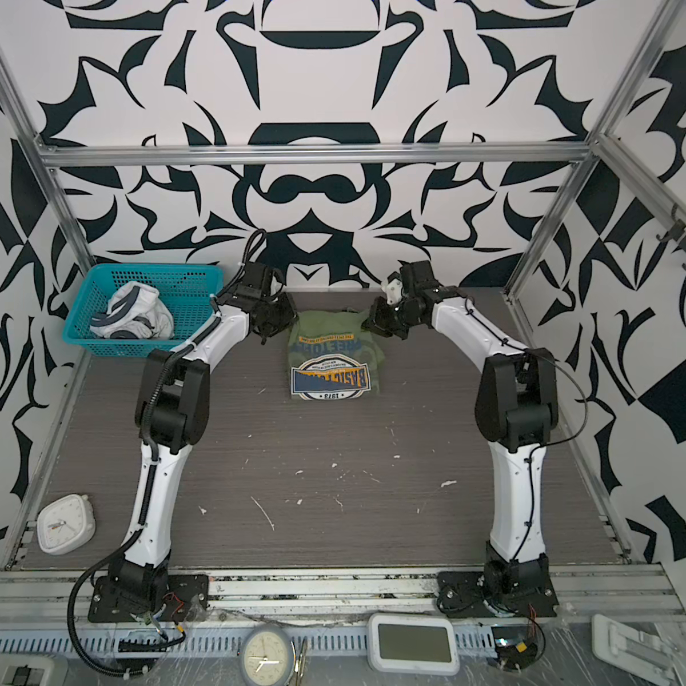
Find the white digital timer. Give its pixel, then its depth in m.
(397, 644), 0.673 m
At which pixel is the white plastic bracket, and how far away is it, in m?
(617, 645), 0.688 m
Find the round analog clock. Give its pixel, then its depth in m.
(266, 651), 0.669 m
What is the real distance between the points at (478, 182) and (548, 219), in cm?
21.9
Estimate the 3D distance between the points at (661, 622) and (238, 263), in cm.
113.4
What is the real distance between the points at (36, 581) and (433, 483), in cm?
77.3
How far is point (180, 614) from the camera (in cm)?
73.1
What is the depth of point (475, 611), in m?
0.73
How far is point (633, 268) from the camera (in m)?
0.85
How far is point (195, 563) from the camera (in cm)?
79.2
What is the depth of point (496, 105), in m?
0.89
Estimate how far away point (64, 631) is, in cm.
69.1
